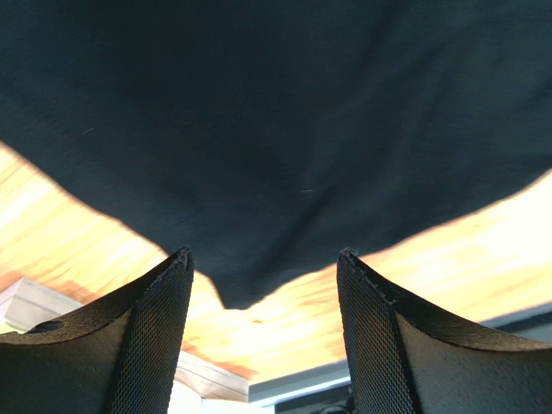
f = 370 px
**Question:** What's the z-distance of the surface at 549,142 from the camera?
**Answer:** Estimated at 0.151 m.

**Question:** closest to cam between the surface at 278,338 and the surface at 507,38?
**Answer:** The nearer one is the surface at 507,38.

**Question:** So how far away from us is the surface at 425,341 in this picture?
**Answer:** About 0.067 m from the camera.

